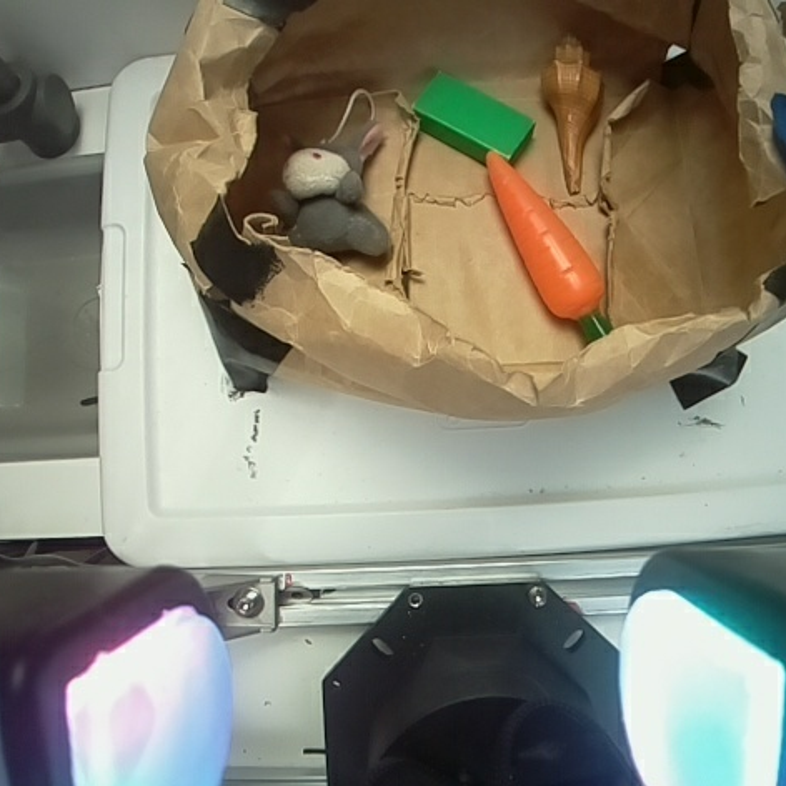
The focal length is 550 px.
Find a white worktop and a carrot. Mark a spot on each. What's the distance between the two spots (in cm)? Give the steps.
White worktop: pixel (482, 477), depth ≈ 28.3 cm
Carrot: pixel (545, 245), depth ≈ 26.6 cm
Offset in the image plane ≈ 11.8 cm
Depth offset = 28.3 − 26.6 = 1.7 cm
Distance = √(offset in the image plane² + depth offset²) = √(11.8² + 1.7²) = 11.9 cm
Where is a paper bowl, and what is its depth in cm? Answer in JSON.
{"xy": [397, 358], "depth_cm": 16.9}
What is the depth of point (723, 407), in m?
0.28
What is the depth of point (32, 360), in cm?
38.7
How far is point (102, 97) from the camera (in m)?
0.34
